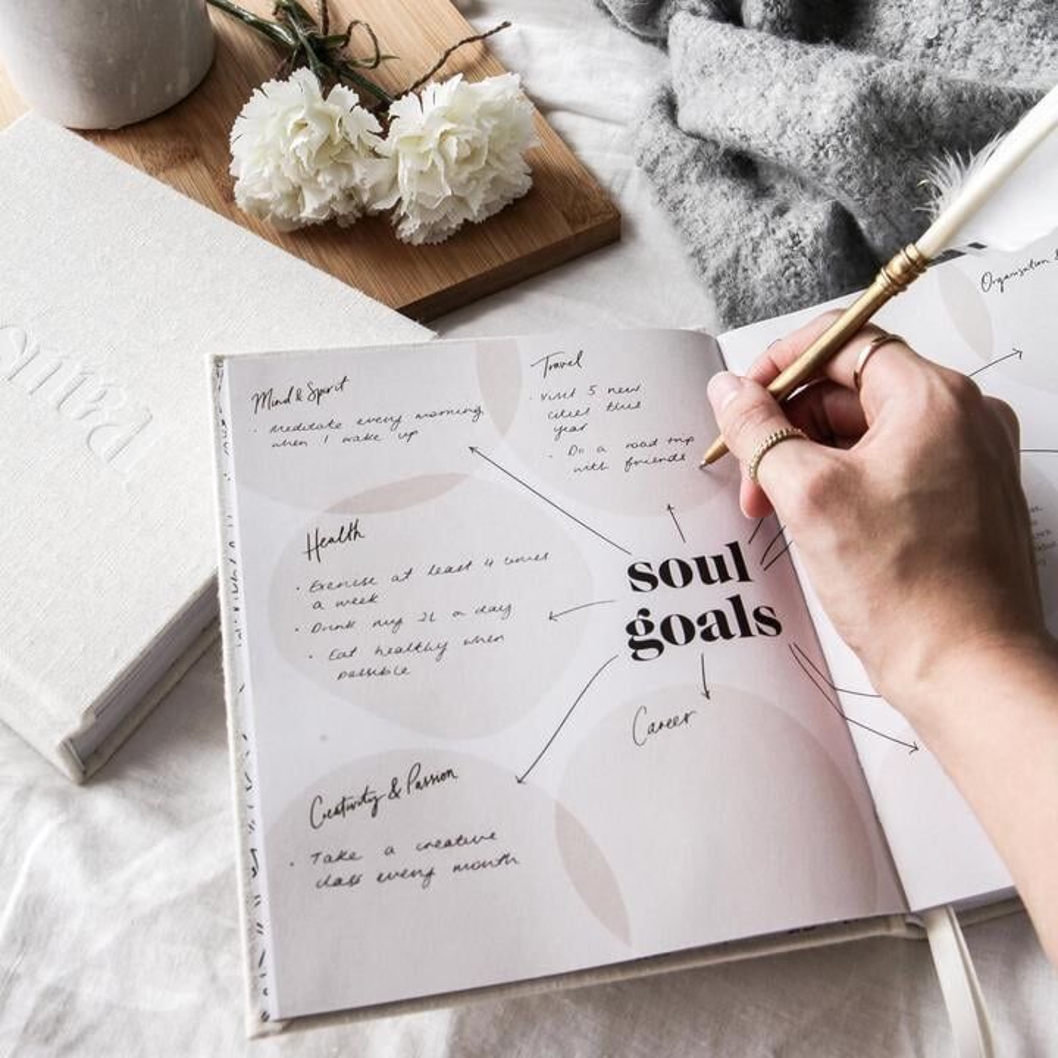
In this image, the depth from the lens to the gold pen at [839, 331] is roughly 49.7 cm.
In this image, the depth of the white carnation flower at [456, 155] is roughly 58.2 cm.
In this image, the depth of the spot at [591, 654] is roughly 50.3 cm.
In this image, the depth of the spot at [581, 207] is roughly 61.8 cm.
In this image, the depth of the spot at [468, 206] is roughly 60.0 cm.
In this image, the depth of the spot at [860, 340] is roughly 50.5 cm.
